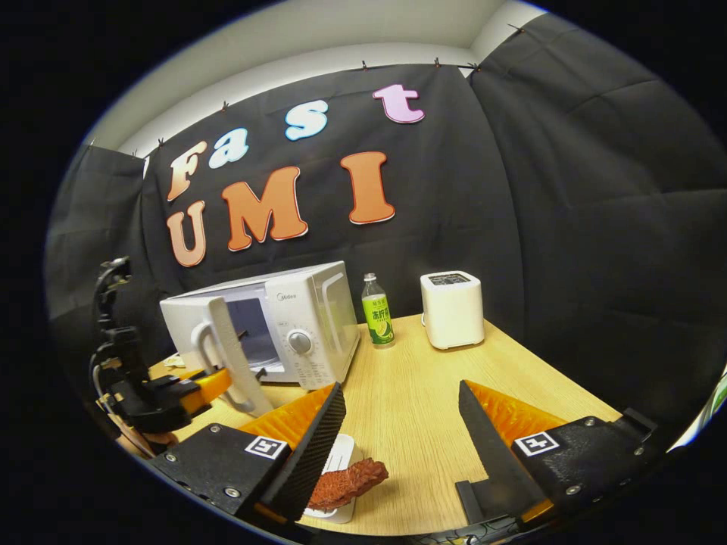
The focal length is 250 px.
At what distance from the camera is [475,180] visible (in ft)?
2.442

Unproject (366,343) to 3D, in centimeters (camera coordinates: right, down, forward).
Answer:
(0.6, 22.2, 64.0)

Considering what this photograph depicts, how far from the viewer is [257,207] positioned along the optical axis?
84.1 centimetres

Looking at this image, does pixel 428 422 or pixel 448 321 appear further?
pixel 448 321

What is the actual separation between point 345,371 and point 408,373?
4.98 inches

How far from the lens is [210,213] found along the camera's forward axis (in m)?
0.851

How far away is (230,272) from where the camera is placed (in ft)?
2.932

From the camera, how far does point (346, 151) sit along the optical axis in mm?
787

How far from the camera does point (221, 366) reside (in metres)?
0.254

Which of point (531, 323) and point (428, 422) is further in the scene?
point (531, 323)

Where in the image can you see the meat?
[347, 481]

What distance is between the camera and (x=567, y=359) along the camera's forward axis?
1.752 feet

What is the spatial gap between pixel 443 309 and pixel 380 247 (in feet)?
1.390

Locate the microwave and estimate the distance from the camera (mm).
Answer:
[306,318], 376 mm

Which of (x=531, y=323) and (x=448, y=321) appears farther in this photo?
(x=531, y=323)

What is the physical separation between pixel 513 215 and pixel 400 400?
2.600 ft

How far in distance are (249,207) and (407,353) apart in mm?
815

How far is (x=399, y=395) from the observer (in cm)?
35.7

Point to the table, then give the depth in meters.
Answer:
[413,393], 0.352 meters

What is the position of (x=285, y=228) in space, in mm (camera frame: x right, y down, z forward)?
(-295, -182, 849)
